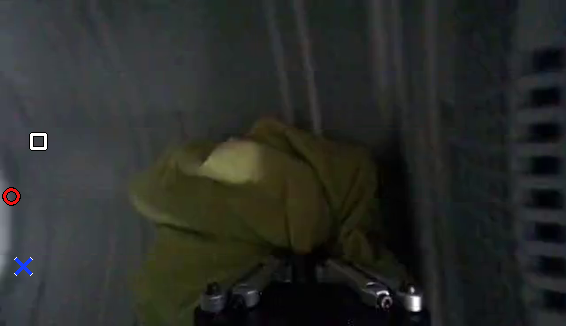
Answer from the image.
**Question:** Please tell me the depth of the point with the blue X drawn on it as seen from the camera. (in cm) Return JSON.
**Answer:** {"estimate_cm": 39.4}

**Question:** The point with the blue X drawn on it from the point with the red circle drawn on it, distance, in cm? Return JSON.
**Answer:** {"estimate_cm": 9.7}

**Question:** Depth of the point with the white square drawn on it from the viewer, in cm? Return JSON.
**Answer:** {"estimate_cm": 35.6}

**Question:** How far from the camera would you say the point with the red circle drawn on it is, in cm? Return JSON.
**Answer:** {"estimate_cm": 38.0}

